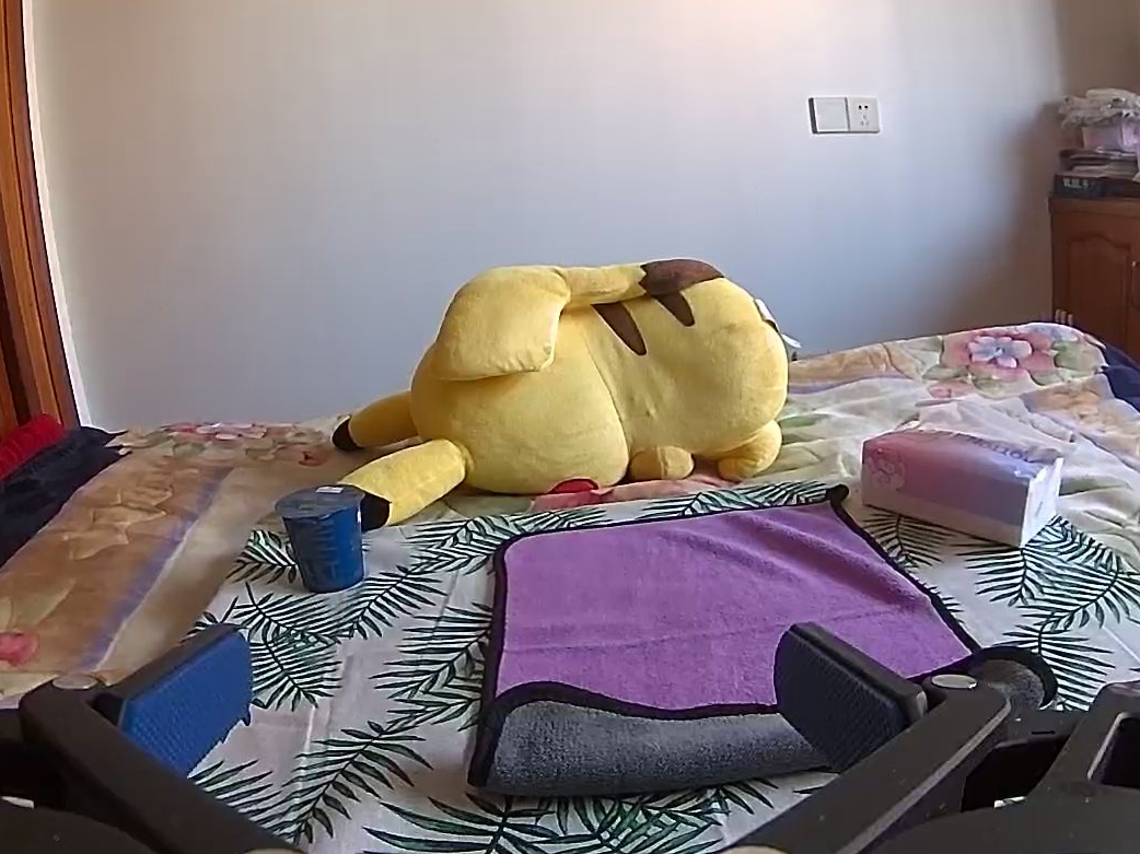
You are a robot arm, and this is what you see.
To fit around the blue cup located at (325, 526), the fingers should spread 5.7 cm.
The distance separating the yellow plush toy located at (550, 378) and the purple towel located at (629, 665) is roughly 37.3 cm.
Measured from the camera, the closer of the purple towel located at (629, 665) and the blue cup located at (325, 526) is the purple towel.
